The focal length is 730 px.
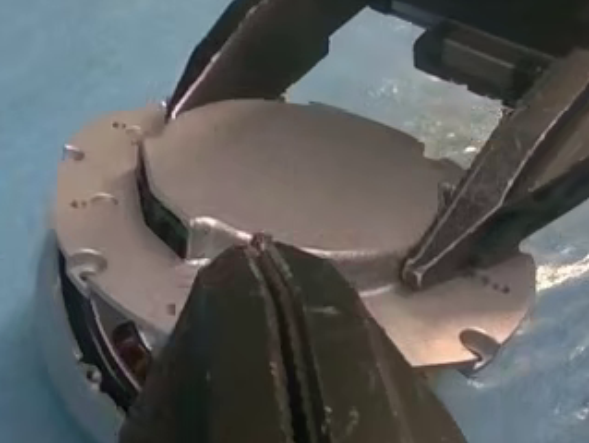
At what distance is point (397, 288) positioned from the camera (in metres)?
0.122

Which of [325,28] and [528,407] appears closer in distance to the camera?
[325,28]

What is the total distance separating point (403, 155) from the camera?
147mm

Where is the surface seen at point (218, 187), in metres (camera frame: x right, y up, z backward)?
(-0.013, 0.006, -0.125)

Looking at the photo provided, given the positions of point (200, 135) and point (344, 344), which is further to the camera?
point (200, 135)

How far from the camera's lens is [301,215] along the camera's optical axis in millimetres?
123

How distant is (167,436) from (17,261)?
0.149 m

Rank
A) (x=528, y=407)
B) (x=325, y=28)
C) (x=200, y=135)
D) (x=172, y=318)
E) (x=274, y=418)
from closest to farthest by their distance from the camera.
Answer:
(x=274, y=418)
(x=172, y=318)
(x=200, y=135)
(x=325, y=28)
(x=528, y=407)

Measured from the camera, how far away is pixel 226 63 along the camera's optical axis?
0.498 ft

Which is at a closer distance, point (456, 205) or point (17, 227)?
point (456, 205)

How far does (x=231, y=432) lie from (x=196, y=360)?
0.011 m

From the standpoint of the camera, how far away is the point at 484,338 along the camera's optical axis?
118mm

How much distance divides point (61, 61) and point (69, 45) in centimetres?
1.3

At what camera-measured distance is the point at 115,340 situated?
134 millimetres

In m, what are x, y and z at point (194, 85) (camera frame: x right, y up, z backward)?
(-0.021, 0.028, -0.147)

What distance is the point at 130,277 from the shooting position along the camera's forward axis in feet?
0.369

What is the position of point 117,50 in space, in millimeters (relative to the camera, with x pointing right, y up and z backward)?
(-71, 69, -285)

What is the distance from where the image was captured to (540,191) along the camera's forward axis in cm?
12.4

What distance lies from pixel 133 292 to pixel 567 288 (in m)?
0.182

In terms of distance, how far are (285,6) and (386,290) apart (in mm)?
72

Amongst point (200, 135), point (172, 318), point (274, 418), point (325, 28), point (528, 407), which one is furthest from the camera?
point (528, 407)

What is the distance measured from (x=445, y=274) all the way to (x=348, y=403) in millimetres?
59

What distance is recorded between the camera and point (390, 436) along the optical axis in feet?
0.220
